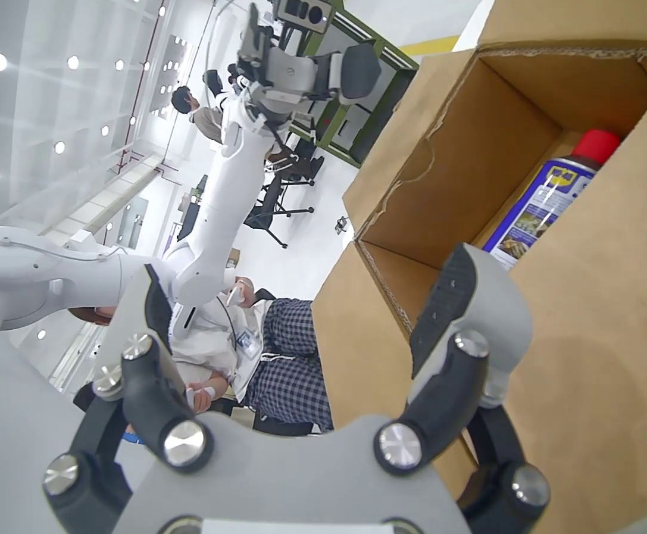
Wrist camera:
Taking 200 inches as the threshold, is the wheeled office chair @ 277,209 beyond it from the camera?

No

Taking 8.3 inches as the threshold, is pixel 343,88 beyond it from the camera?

Yes

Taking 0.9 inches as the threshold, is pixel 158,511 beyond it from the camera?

Yes

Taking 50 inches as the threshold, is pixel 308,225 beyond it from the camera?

Yes

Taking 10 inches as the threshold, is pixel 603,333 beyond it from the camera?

No

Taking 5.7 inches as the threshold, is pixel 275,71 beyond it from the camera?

Yes

